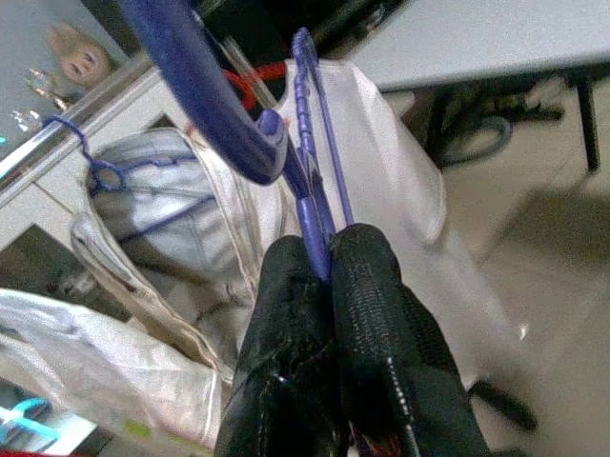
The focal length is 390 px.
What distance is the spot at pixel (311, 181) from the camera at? About 9.7 centimetres
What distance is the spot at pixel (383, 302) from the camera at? About 6.5 centimetres
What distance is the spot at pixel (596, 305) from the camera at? About 87.9 centimetres
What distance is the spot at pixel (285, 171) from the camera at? About 8.1 centimetres
